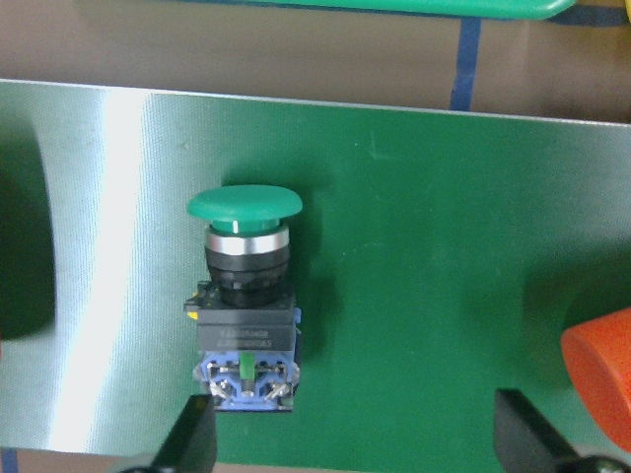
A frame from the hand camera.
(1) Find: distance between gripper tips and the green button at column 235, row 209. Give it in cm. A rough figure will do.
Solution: 8
